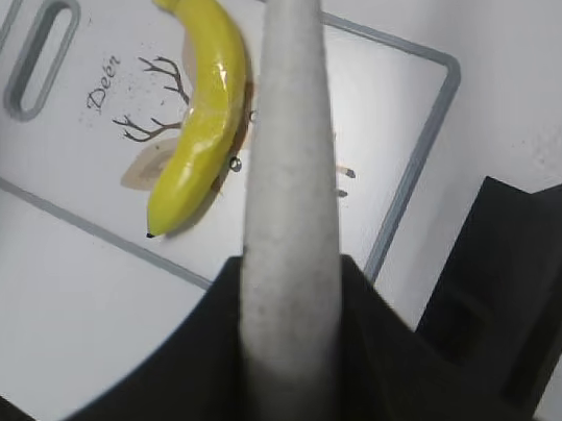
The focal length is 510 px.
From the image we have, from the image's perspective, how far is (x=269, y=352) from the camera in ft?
0.282

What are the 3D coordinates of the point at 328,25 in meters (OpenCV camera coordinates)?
(0.035, -0.134, 0.365)

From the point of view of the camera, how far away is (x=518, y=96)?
0.338 m

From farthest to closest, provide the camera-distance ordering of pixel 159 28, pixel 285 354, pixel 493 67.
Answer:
pixel 159 28 > pixel 493 67 > pixel 285 354

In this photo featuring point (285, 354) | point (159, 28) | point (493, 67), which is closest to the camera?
point (285, 354)

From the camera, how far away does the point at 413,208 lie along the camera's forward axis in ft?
1.169

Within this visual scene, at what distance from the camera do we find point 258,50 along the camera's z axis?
0.378 meters

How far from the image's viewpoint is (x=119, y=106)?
408 mm

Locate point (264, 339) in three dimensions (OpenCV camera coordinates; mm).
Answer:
(-3, 21, 87)

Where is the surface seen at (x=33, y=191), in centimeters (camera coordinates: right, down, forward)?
(-20.2, -1.6, 42.8)

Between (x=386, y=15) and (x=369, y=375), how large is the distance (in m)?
0.335

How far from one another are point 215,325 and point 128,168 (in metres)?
0.339

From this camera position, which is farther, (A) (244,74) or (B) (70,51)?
(B) (70,51)

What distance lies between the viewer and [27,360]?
43.1 cm

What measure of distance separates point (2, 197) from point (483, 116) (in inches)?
15.17

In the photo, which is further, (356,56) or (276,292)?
(356,56)

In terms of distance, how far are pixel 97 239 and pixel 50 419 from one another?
0.488 feet

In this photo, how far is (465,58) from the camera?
34.6 cm

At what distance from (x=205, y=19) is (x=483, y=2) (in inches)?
7.57

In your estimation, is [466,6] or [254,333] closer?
[254,333]

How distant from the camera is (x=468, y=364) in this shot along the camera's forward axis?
0.276 metres

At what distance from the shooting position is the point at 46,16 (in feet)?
1.394

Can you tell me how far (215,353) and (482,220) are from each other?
0.293m
